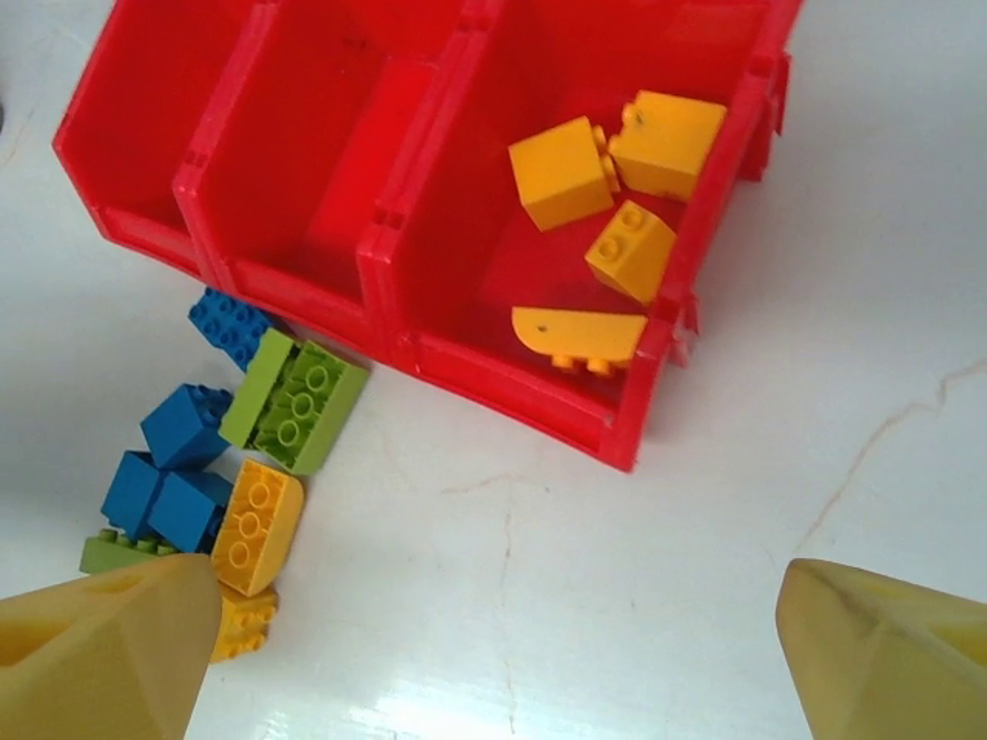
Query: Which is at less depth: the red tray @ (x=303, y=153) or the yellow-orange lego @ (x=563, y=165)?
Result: yellow-orange lego
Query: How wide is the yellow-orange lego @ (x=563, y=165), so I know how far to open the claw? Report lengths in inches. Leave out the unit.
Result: 1.7
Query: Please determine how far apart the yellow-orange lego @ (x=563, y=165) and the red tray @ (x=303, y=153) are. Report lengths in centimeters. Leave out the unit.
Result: 15.5
